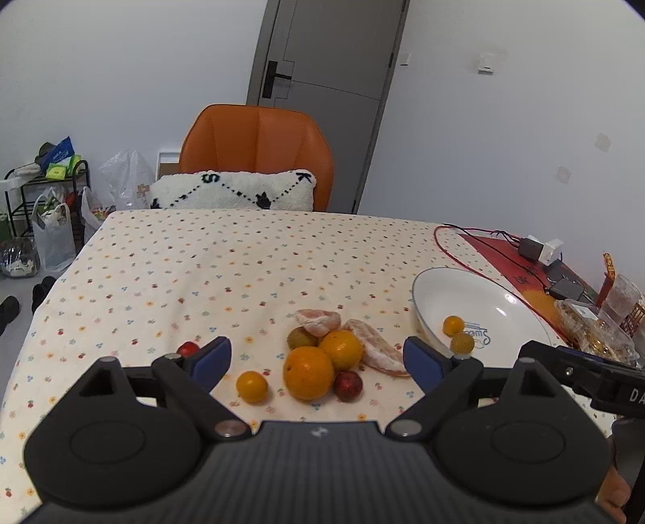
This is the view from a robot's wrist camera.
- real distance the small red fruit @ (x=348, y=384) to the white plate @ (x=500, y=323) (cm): 26
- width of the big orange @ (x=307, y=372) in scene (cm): 4
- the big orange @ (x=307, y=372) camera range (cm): 22
